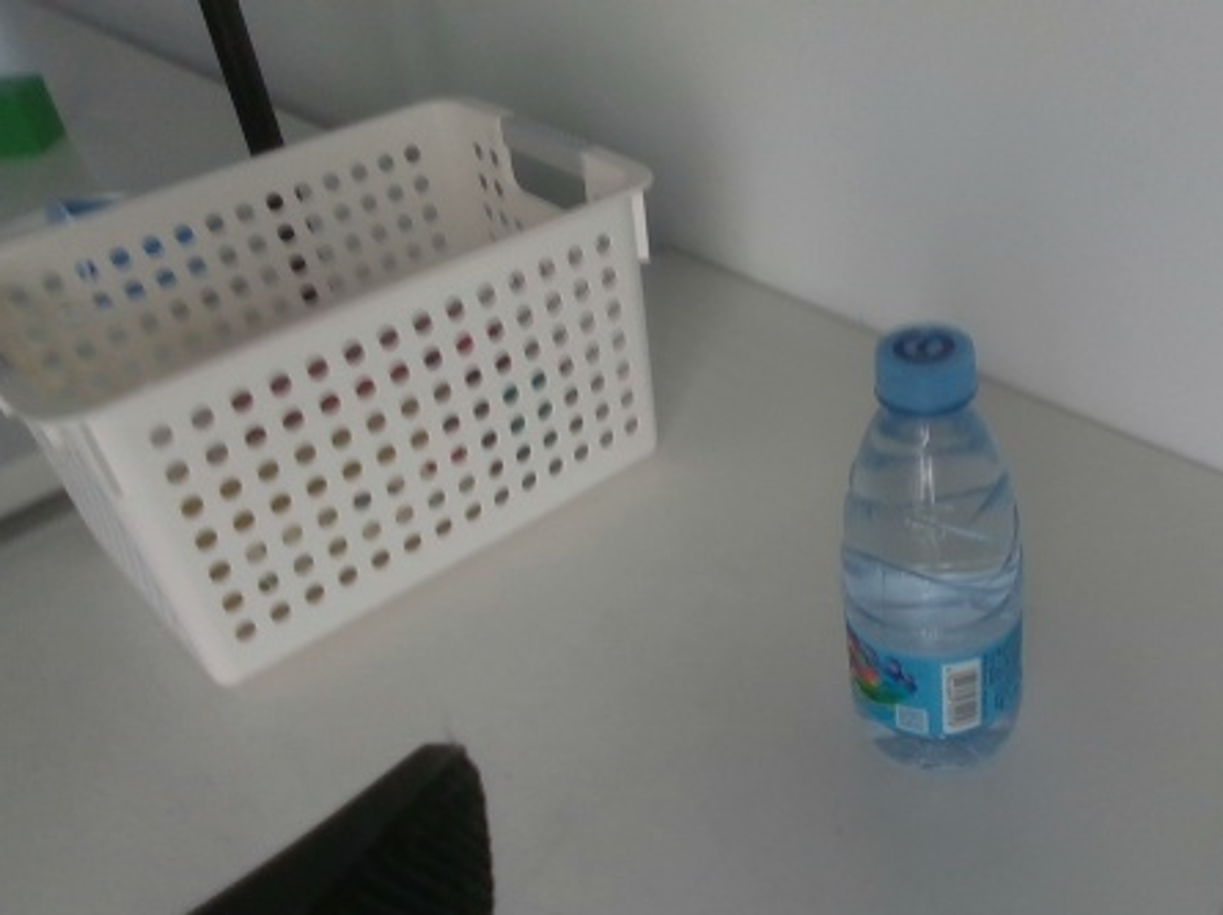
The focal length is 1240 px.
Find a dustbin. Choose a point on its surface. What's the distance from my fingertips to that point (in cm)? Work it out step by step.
Where the fingertips would meet: at (860, 836), depth: about 11.9 cm
Dustbin: at (336, 386), depth: about 49.2 cm
Ahead = object depth - fingertip depth = 49.2 - 11.9 = 37.3 cm
Right of the fingertips: about -18.4 cm
Down from the fingertips: about -7.8 cm
Distance = sqrt(ahead^2 + right^2 + down^2) = sqrt(37.3^2 + (-18.4)^2 + (-7.8)^2) = 42.3 cm
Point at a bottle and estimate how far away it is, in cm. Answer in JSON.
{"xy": [933, 550], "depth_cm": 40.6}
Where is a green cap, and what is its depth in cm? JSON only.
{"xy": [12, 111], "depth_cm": 94.5}
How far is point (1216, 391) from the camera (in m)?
0.58
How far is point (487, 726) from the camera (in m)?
0.50
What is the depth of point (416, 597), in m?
0.57
